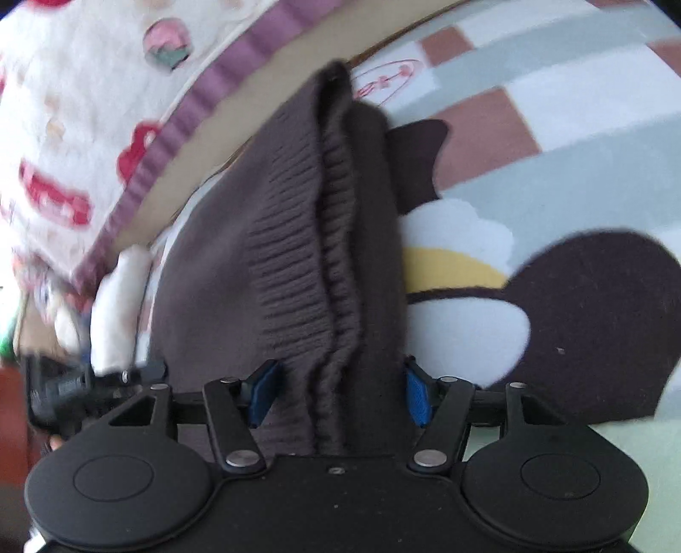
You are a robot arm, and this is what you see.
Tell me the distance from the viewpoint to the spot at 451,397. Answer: 8.3 centimeters, roughly.
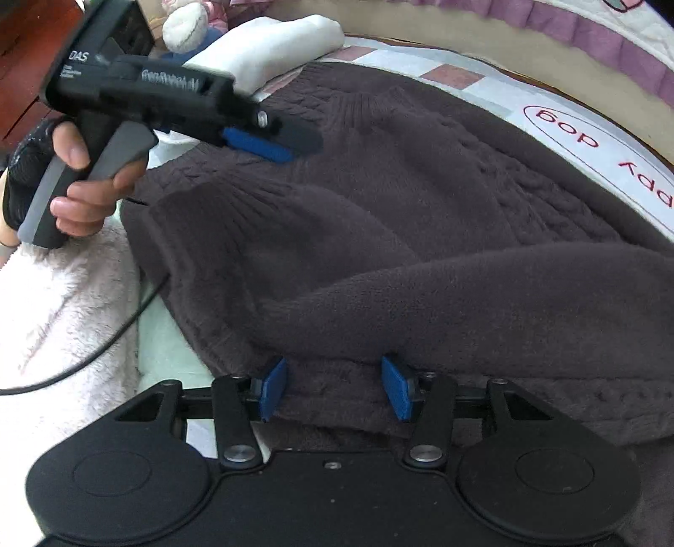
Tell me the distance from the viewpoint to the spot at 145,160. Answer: 15.7 centimeters, roughly.
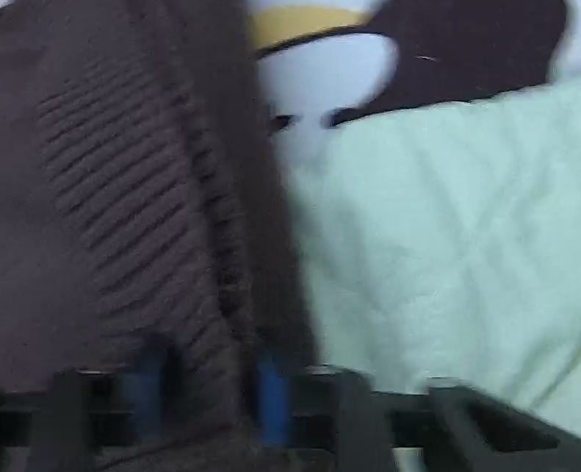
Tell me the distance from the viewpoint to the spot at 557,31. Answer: 19.2 centimeters, roughly.
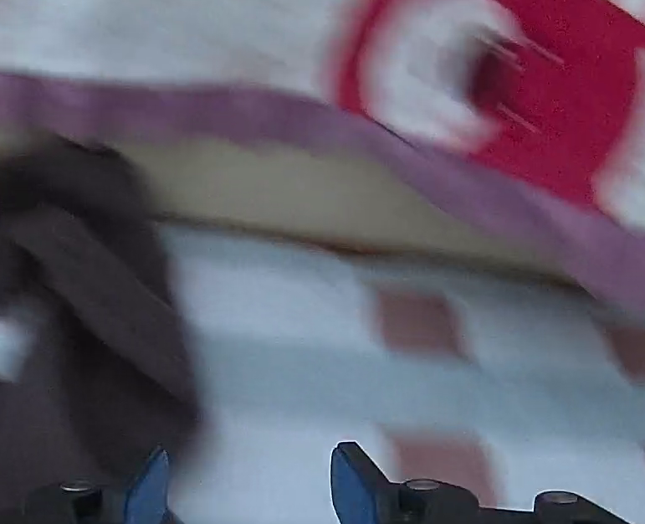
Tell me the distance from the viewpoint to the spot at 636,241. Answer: 32.2 centimeters, roughly.
